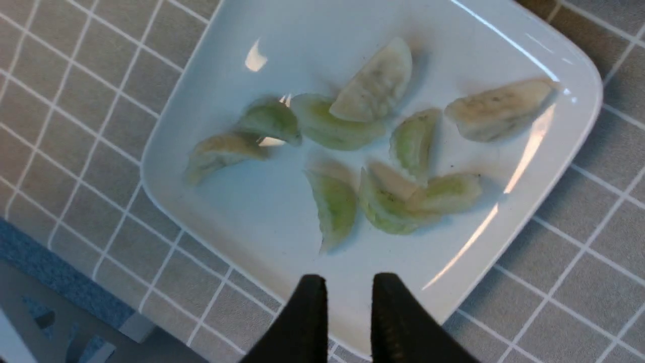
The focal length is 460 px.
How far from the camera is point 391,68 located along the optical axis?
285mm

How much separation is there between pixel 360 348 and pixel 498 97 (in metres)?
0.19

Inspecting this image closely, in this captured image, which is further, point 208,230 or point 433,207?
point 208,230

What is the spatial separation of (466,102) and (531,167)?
0.06 m

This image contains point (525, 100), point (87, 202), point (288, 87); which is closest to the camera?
point (525, 100)

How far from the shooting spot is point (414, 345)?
8.0 cm

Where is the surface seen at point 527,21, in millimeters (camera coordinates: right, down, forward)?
(111, -96, 262)

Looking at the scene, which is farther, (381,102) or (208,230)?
(208,230)

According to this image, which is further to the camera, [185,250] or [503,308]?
[185,250]

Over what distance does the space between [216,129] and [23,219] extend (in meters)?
0.21

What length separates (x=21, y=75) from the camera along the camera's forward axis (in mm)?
387

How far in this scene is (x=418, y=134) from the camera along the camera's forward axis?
29.3 cm

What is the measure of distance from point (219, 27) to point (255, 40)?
0.03m

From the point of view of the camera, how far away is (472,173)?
0.29 metres

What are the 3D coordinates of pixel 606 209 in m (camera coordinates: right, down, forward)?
(0.169, 0.012, 0.284)

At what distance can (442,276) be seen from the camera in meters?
0.31

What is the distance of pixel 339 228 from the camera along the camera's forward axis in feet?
1.02

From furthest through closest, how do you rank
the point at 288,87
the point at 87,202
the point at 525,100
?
the point at 87,202, the point at 288,87, the point at 525,100

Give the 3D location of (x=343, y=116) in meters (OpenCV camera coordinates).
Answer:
(0.007, -0.047, 0.292)

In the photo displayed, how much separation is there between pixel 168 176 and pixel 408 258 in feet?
0.60

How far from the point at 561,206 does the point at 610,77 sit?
0.08m

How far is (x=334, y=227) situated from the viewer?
0.31 m

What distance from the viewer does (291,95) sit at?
1.060ft
